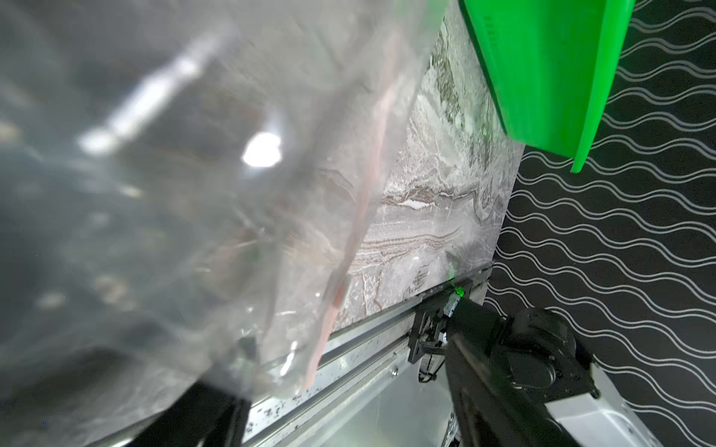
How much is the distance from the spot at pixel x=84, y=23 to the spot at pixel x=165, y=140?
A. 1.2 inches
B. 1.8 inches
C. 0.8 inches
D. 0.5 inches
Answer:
A.
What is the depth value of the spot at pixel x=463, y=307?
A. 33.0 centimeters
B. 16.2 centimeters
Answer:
A.
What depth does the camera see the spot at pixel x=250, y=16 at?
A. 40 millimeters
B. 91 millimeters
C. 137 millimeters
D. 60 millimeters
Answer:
B.
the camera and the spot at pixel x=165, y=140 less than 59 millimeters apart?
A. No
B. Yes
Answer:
A.
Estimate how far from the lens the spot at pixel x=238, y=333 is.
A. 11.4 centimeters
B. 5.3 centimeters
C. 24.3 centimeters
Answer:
A.
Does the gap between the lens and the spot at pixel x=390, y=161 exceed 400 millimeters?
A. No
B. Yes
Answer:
A.
